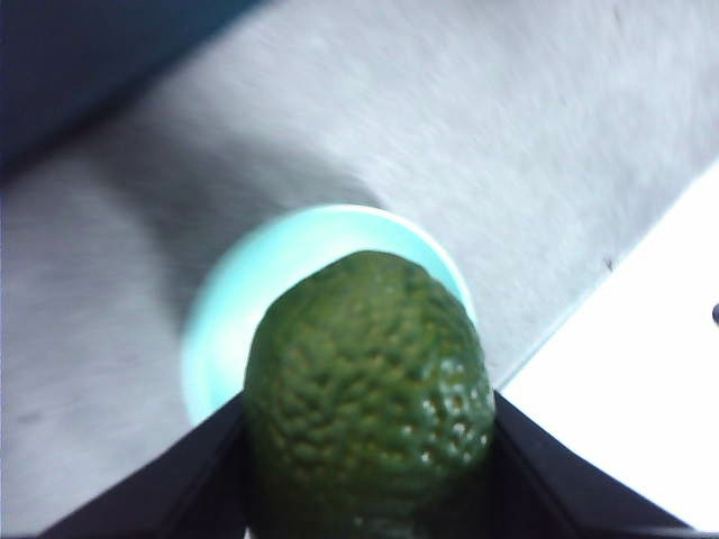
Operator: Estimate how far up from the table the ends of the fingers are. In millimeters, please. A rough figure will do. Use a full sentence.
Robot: The fingertips are 139 mm off the table.
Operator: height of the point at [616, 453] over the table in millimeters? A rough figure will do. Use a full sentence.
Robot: The point at [616, 453] is 0 mm above the table.
